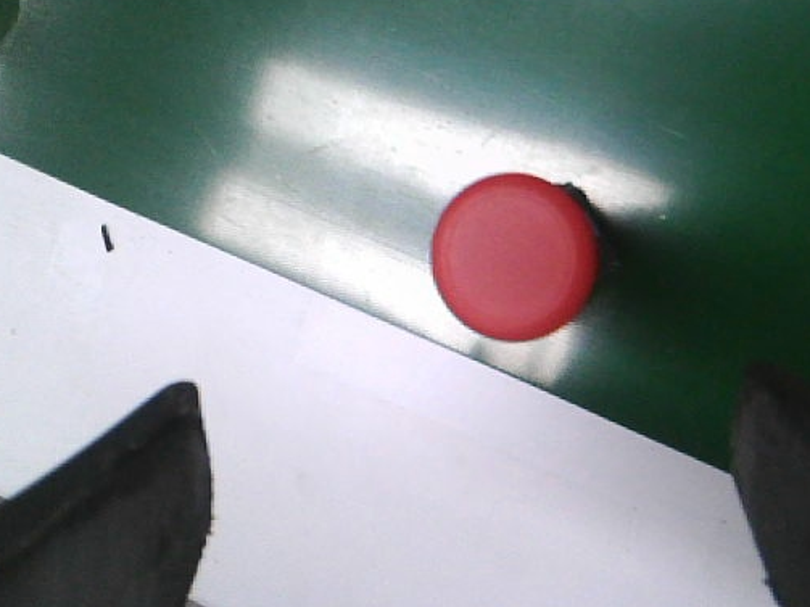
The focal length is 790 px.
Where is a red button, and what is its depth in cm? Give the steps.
Position in the image: (512, 240)
Edge pixels: (432, 257), (598, 257)
Span in pixels = 598 - 432 = 166 px
True span: about 3.3 cm
Depth = focal length * true span / span in pixels = 790 * 3.3 / 166 = 15.7 cm
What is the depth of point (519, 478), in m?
0.321
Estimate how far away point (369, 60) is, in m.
0.264
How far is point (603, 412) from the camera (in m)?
0.244
